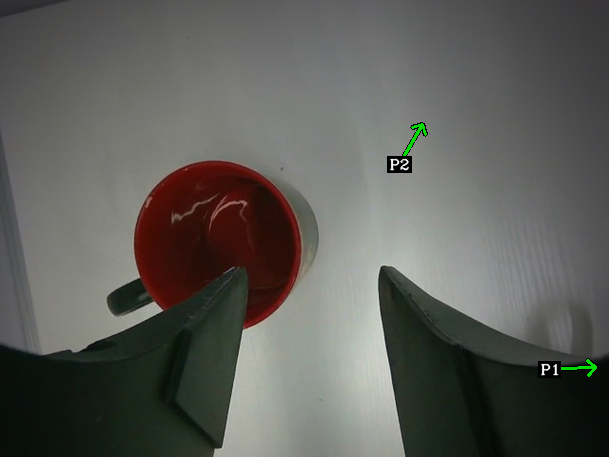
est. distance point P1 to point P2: 295 mm.
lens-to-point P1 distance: 38 mm.
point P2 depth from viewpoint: 308 mm.
